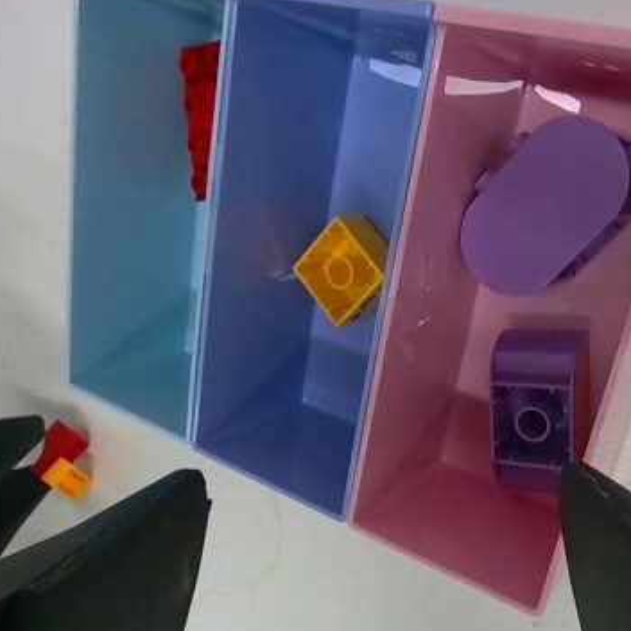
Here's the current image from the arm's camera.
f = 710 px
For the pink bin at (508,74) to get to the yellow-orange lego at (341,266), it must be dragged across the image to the left.
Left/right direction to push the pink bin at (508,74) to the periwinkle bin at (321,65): left.
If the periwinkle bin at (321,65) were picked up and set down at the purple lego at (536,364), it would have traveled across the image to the right.
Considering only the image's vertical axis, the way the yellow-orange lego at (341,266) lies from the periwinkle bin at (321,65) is down.
